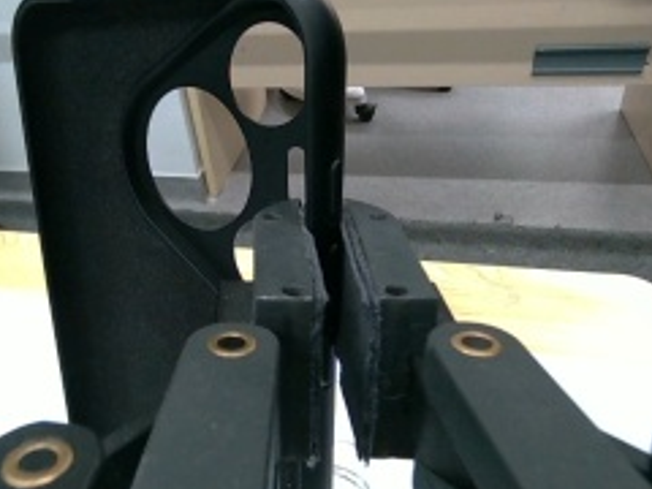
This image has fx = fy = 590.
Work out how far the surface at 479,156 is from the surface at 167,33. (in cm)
169.5 centimeters
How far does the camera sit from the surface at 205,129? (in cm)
153.2 centimeters
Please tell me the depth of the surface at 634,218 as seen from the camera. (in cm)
145.7 centimeters
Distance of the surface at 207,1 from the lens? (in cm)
10.0 centimeters
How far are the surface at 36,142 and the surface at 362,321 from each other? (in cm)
8.3 centimeters
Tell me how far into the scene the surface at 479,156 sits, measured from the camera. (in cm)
172.1 centimeters
